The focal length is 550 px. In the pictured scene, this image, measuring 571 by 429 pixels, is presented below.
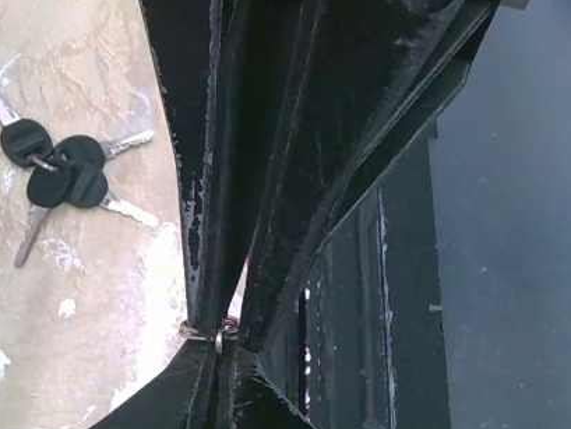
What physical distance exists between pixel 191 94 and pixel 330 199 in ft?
0.089

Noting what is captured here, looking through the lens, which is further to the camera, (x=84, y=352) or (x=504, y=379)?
(x=504, y=379)

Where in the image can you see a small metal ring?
[217,329]

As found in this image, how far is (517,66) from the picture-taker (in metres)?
0.553

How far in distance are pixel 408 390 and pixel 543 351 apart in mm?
142

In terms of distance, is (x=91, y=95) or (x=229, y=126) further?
(x=91, y=95)

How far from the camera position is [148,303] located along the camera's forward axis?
12.31 inches

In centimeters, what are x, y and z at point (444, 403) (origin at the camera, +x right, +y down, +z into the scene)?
(11.0, 13.1, 37.6)

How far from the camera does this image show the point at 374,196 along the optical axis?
0.412 m

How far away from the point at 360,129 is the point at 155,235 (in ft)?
0.878

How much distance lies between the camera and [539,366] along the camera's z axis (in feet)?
1.410

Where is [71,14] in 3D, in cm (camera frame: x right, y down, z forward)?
(-14.1, -13.1, 35.6)

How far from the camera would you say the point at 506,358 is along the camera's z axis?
416 mm

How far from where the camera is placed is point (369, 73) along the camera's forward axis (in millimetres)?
74

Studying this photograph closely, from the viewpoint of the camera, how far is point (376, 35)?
2.80 inches

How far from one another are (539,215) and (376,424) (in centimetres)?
25.5

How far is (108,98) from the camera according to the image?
0.347 metres
